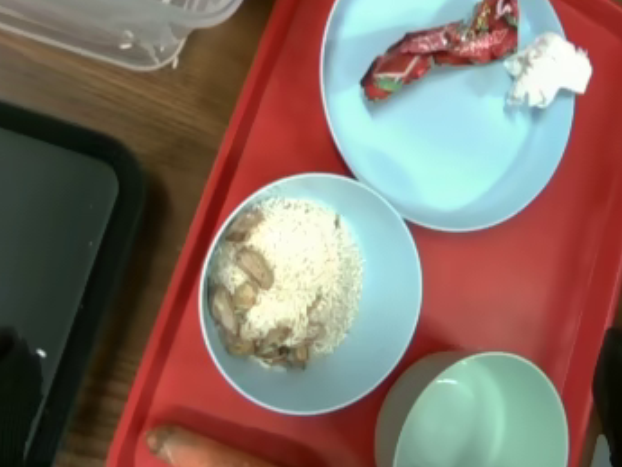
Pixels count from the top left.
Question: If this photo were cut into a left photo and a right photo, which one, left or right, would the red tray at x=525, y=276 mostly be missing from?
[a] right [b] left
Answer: b

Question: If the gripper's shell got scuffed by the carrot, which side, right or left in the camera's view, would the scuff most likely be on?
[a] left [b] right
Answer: a

